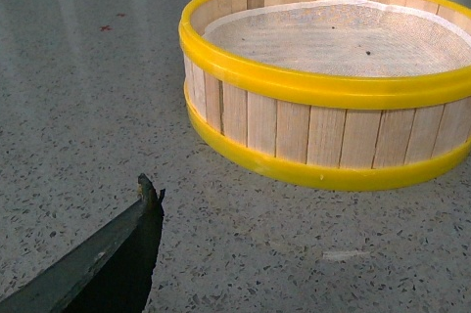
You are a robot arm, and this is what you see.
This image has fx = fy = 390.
The horizontal offset in the image from the tool tip to the white woven cloth liner at pixel [353, 36] is 50 millimetres right.
The steamer basket at pixel [313, 129] sits 96 millimetres from the gripper's fingertips.
To be level with the white woven cloth liner at pixel [353, 36], the gripper must still advance 259 millimetres.
